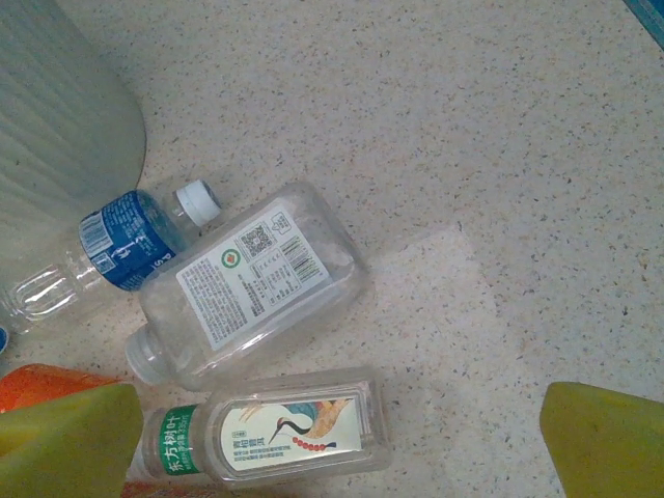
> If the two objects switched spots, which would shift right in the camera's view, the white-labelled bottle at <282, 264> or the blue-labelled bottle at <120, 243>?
the blue-labelled bottle
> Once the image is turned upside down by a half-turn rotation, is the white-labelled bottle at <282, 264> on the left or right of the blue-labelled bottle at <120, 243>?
left
